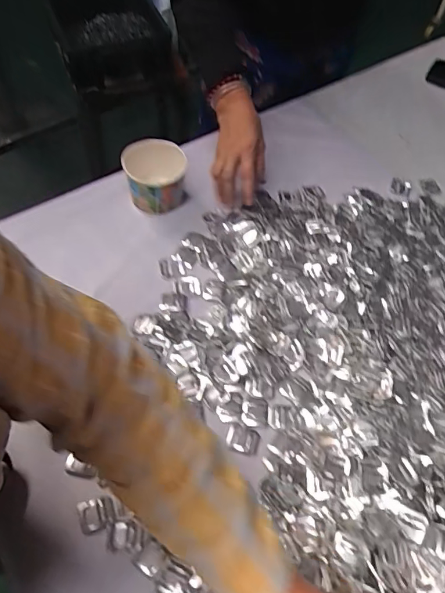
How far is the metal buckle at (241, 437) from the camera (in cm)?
53.7
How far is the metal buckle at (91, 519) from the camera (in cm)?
48.1
